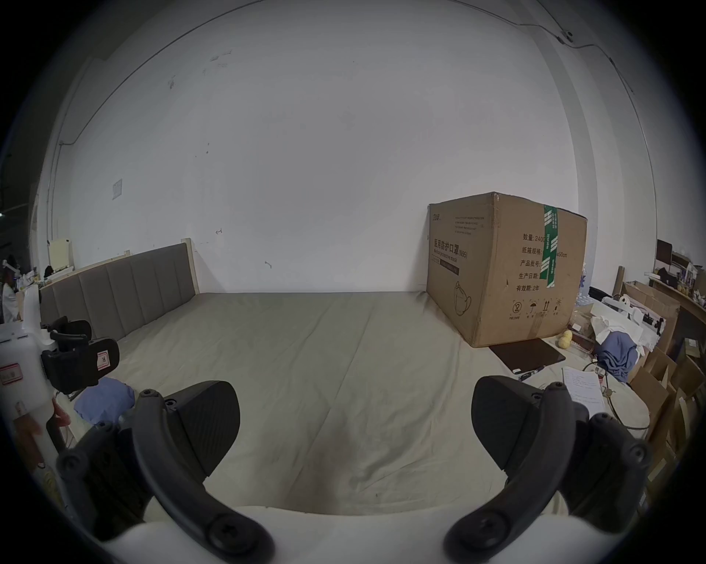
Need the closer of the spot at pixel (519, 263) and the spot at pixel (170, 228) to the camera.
the spot at pixel (519, 263)

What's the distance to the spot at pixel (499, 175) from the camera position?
0.93 m

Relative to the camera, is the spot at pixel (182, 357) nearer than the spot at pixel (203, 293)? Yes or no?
yes

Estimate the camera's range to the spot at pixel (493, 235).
0.50 m

